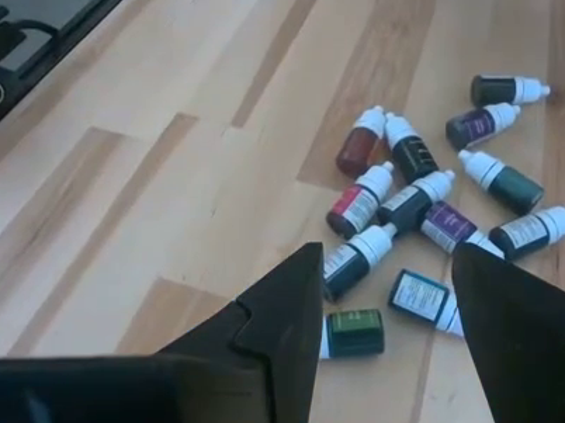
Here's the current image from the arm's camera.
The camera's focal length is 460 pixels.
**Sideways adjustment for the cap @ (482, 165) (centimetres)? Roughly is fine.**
right by 6

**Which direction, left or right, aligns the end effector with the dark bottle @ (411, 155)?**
right

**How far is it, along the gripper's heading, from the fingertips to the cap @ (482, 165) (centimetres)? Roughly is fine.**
14

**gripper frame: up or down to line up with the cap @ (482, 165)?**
down

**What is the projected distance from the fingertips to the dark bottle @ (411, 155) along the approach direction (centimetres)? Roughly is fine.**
14

